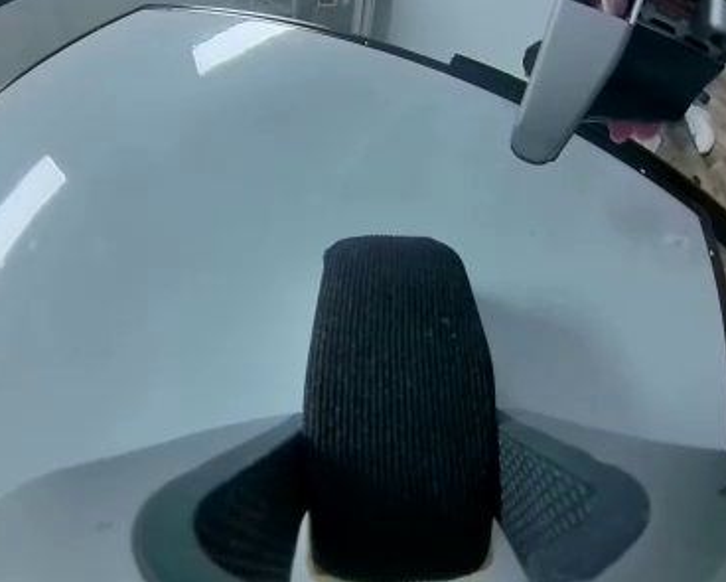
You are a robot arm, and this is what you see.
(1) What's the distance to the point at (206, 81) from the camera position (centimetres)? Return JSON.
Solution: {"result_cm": 20.1}
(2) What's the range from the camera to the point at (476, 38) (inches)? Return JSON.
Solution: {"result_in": 84.9}
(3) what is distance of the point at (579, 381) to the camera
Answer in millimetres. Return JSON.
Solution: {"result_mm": 116}
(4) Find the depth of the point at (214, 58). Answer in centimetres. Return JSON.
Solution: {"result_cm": 22.2}
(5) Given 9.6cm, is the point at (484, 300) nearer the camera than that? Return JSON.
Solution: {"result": false}
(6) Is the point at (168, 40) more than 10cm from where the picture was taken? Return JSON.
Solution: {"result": true}
